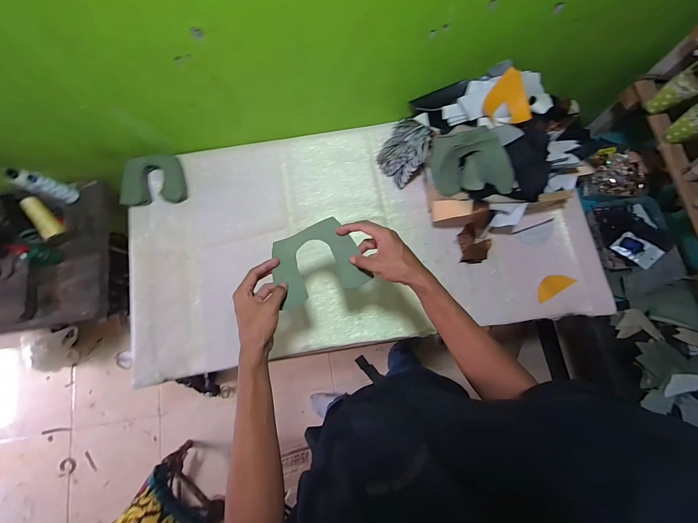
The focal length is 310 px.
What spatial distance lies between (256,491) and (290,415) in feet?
3.547

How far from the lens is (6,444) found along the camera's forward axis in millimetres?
1398

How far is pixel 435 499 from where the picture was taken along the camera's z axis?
0.245 meters

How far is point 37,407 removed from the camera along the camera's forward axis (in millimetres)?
1448

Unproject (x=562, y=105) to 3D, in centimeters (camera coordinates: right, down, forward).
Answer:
(49.2, -36.0, 72.1)

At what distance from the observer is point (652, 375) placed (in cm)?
82.5

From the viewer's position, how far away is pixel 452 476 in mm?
256

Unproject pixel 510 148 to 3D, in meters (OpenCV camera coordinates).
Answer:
(0.378, -0.266, 0.732)

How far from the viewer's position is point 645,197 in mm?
924

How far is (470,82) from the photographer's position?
0.722m

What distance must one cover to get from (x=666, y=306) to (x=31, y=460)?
2.421 m

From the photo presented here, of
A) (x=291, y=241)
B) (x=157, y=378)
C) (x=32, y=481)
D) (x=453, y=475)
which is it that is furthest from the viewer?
(x=32, y=481)

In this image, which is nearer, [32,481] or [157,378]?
[157,378]

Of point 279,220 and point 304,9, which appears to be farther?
point 279,220

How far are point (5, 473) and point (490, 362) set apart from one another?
206.6cm

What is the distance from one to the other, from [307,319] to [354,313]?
0.122m

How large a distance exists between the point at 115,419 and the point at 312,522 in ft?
5.334

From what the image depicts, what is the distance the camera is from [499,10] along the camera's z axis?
0.614m

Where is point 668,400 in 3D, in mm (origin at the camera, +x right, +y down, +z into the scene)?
(817, 356, 798)

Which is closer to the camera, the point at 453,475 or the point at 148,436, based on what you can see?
the point at 453,475

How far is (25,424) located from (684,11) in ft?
8.805

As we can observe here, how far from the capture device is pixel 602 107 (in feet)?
3.239

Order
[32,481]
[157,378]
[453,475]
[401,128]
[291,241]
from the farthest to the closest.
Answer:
1. [32,481]
2. [401,128]
3. [157,378]
4. [291,241]
5. [453,475]
